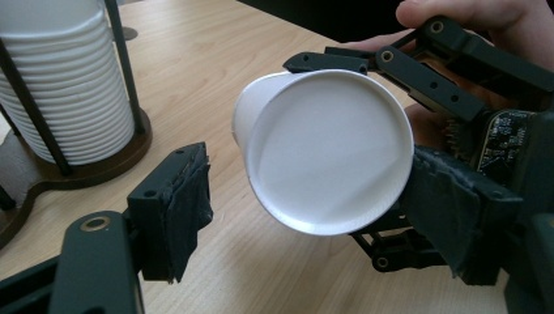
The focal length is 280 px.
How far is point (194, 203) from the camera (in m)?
0.09
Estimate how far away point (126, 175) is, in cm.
22.9
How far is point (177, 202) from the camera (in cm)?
7.4
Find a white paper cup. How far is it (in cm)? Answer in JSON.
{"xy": [322, 132], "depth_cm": 9.6}
